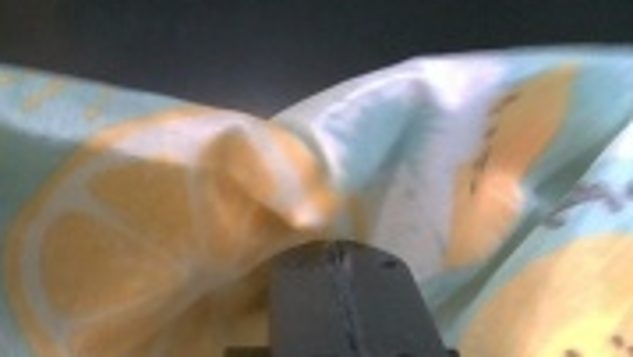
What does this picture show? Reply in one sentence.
A dark gripper finger is in front of a crumpled, light teal and white cloth printed with orange citrus slices, against a dark background.
So is point (295, 284) further from the camera than 5 cm, would you say?
Yes
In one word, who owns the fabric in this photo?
Unknown
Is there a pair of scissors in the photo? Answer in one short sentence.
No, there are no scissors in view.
